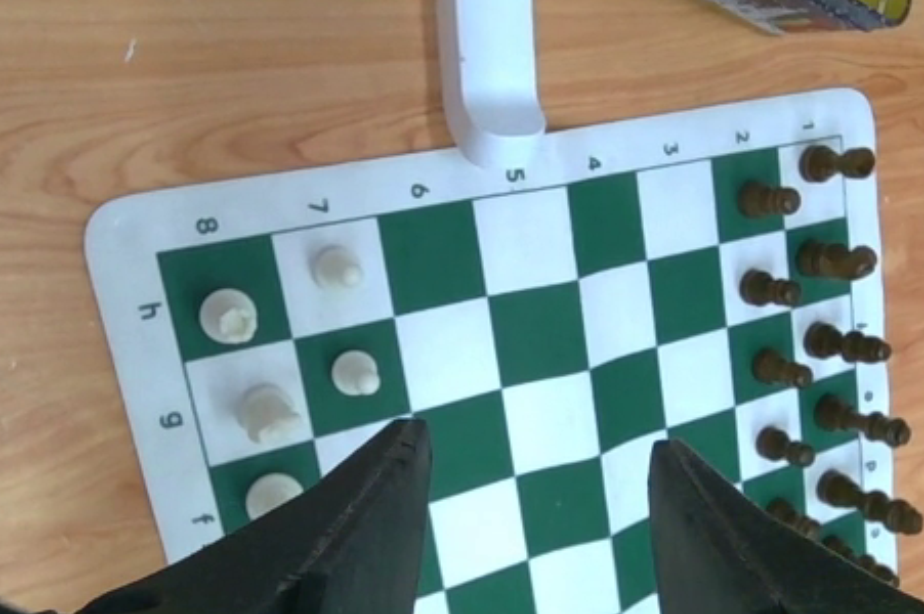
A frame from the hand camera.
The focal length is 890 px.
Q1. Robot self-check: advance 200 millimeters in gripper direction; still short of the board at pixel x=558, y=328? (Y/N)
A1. N

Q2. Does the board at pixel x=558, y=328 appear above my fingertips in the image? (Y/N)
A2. Y

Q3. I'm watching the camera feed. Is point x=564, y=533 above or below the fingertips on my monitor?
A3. Below

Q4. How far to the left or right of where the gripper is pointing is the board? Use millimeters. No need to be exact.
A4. Right: 5 millimeters

